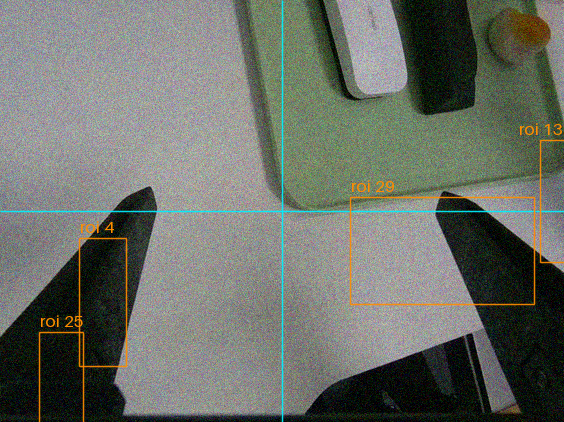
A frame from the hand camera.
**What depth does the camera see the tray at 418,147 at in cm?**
approx. 38.3 cm

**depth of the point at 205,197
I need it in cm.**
approx. 29.2 cm

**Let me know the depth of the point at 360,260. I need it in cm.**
approx. 34.0 cm

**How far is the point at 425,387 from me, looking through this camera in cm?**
approx. 43.2 cm

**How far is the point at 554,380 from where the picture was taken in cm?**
approx. 8.0 cm

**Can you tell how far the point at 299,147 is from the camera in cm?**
approx. 32.9 cm

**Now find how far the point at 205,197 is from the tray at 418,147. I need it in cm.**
approx. 22.2 cm

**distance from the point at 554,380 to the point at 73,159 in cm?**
approx. 27.9 cm

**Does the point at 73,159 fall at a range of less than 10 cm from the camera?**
no

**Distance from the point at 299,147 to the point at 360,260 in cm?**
approx. 11.4 cm

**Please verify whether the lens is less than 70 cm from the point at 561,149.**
yes

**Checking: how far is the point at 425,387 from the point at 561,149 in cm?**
approx. 32.6 cm

